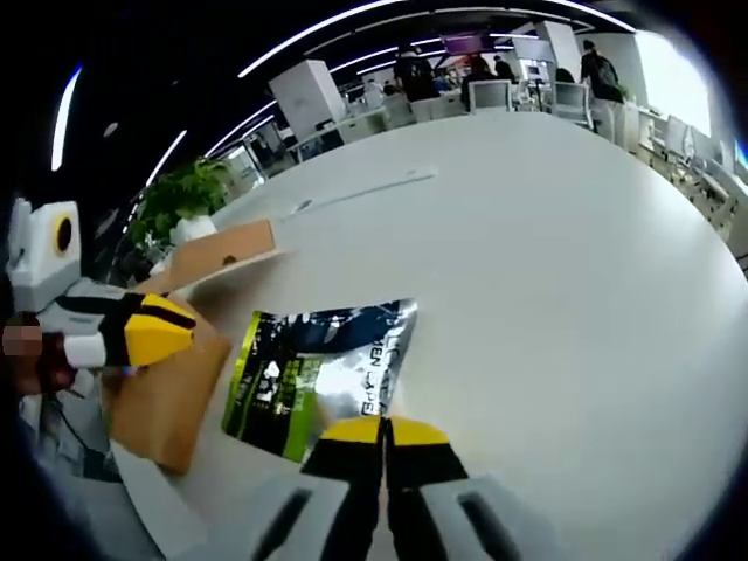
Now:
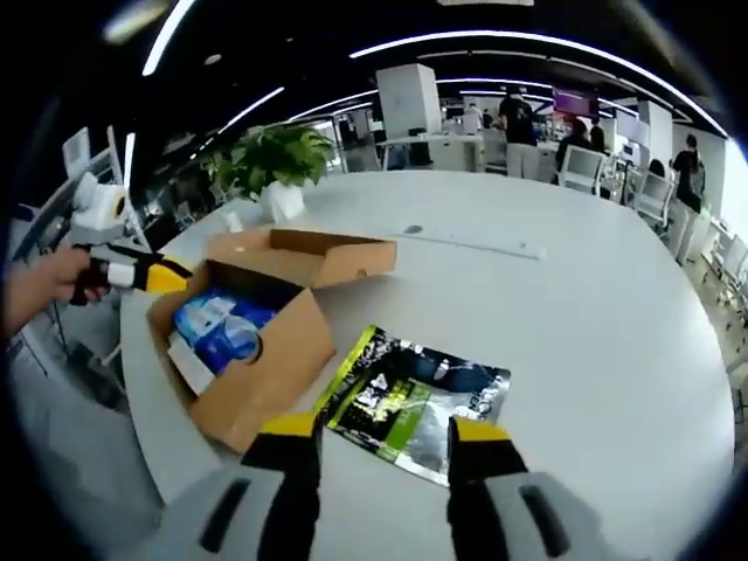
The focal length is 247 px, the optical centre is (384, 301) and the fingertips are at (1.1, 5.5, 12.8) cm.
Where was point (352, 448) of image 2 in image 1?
[259, 454]
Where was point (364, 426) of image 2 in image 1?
[265, 425]
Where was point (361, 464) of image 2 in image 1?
[270, 468]
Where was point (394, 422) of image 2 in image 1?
[291, 411]
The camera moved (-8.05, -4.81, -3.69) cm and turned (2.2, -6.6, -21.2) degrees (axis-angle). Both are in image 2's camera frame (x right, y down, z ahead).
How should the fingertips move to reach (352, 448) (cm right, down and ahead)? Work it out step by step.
Match in image 1: (259, 454)
Lens distortion: too large to triangulate
Depth by eye ≈ 18.1 cm
Right of the camera ≈ -2.7 cm
Down from the camera ≈ 12.5 cm
From the fingertips = (right, down, depth) - fingertips = (-2.7, 12.5, 18.1) - (1.1, 5.5, 12.8) = (-3.8, 7.0, 5.3) cm
Between the fingers? no
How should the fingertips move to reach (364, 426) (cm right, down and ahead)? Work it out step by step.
Match in image 1: (265, 425)
Lens distortion: too large to triangulate
Depth by eye ≈ 19.4 cm
Right of the camera ≈ -1.8 cm
Down from the camera ≈ 10.8 cm
From the fingertips = (right, down, depth) - fingertips = (-1.8, 10.8, 19.4) - (1.1, 5.5, 12.8) = (-2.9, 5.3, 6.6) cm
Between the fingers? no
